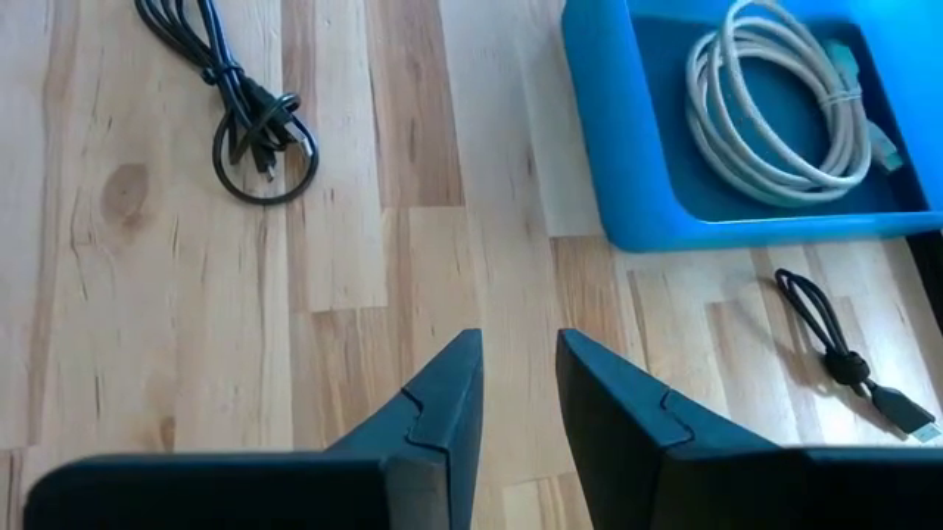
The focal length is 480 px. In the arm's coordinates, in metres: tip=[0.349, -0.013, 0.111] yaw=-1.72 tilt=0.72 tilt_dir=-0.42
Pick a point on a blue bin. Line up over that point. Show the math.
Blue bin: at (672, 208)
Where the gripper would land: (443, 388)
Error right in the image ≈ 0.090 m
Error up in the image ≈ 0.074 m
Image right, in the arm's axes = (cos(yaw), sin(yaw)) = (cos(-1.72), sin(-1.72)) = (-0.149, -0.989)
Image up, in the arm's axes = (-sin(yaw), cos(yaw)) = (0.989, -0.149)
Move = error right × image right + error up × image up = 0.090 × (-0.149, -0.989) + 0.074 × (0.989, -0.149) = (0.060, -0.100) m
New position = tip + move = (0.349, -0.013) + (0.060, -0.100) = (0.409, -0.113) m
Length of the move = √(0.060² + (-0.100)²) = 0.117 m
Lined up before the move (within 0.02 m)? 0.117 ≥ 0.02, so no
